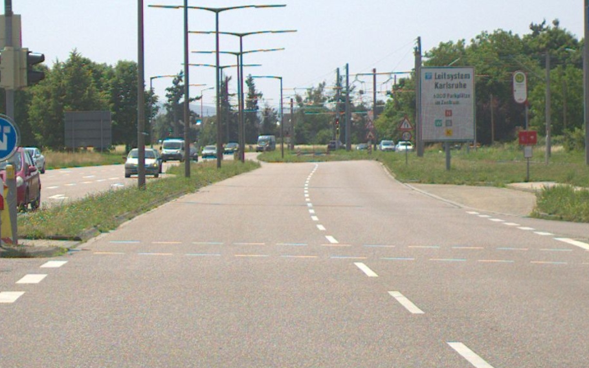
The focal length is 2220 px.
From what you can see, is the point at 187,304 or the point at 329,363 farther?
the point at 187,304

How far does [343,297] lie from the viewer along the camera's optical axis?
22.1 m

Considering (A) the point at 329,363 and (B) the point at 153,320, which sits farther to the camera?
(B) the point at 153,320

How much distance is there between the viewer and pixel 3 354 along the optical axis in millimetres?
16213

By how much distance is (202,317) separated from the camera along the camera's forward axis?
19627 mm

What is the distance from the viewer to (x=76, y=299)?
21891mm

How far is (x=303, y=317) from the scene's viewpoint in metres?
19.6

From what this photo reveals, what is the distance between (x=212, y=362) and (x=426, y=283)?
9325mm

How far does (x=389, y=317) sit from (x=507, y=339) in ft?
7.08

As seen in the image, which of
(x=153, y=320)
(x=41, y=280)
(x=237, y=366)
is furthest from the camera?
(x=41, y=280)

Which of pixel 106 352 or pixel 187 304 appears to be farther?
pixel 187 304

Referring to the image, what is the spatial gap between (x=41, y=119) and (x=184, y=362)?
1560 cm

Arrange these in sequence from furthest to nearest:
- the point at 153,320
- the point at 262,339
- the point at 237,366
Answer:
1. the point at 153,320
2. the point at 262,339
3. the point at 237,366

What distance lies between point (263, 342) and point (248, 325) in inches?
64.8

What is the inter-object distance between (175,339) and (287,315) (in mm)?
2575

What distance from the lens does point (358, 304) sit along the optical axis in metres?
21.2

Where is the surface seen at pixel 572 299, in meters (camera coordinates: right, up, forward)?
(2.78, -1.14, 22.21)

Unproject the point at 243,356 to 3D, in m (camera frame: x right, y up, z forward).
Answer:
(-0.38, -1.25, 16.17)

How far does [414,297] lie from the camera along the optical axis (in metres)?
22.2

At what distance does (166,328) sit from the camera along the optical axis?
1856 cm

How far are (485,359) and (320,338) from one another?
2036 mm

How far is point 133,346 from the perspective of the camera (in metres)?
16.9

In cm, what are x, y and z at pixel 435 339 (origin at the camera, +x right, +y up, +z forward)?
(113, -123, 1774)
